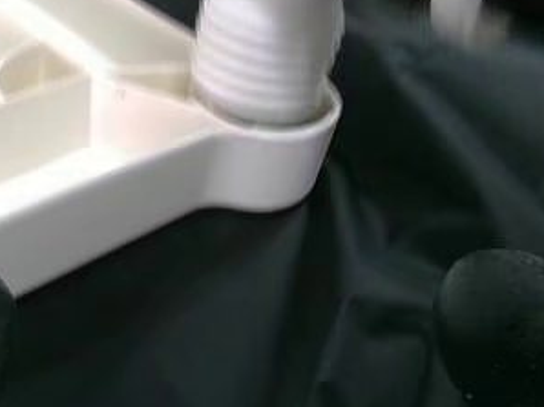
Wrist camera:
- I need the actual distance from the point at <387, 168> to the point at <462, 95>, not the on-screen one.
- 6.3 cm
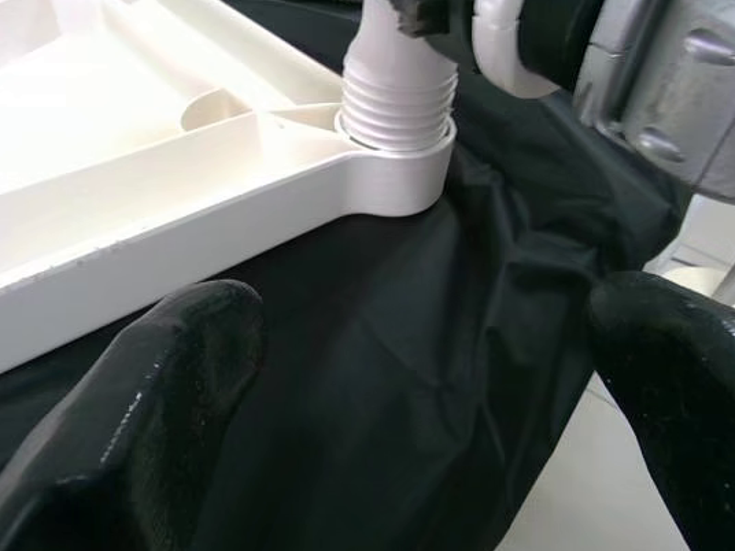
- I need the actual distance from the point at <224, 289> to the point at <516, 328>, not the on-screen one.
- 12.8 cm
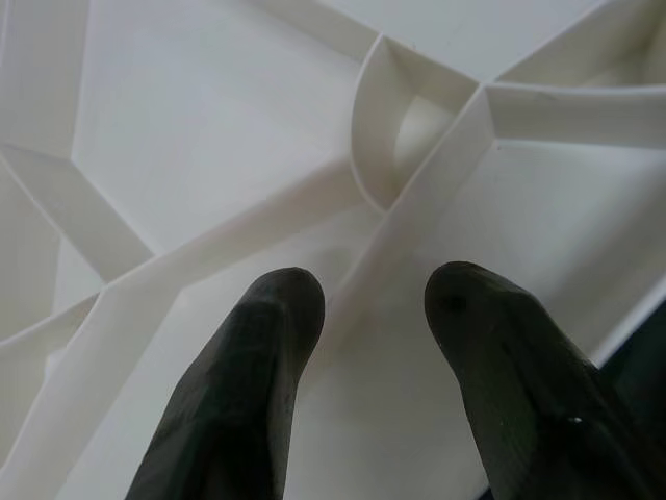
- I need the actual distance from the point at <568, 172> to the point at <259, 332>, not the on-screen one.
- 9.0 cm
